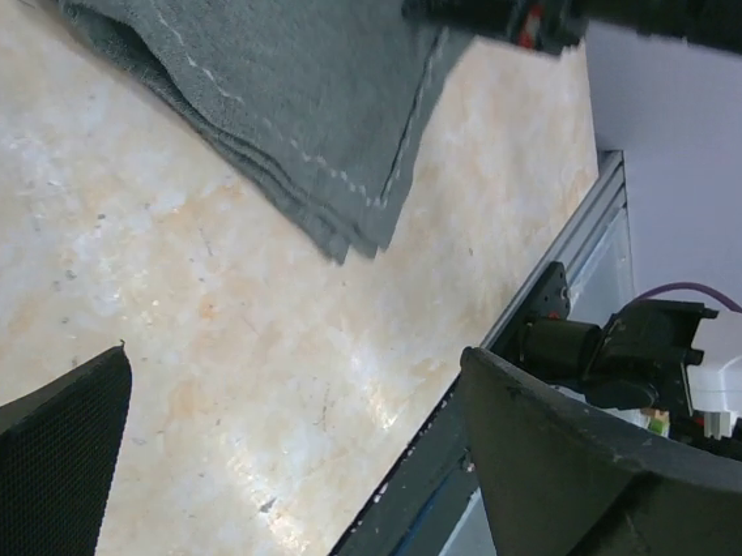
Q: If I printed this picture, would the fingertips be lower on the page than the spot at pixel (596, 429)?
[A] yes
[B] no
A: B
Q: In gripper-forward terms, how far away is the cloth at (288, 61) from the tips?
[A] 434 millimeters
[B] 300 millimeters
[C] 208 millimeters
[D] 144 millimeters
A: C
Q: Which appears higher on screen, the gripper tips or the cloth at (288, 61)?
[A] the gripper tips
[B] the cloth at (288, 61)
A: B
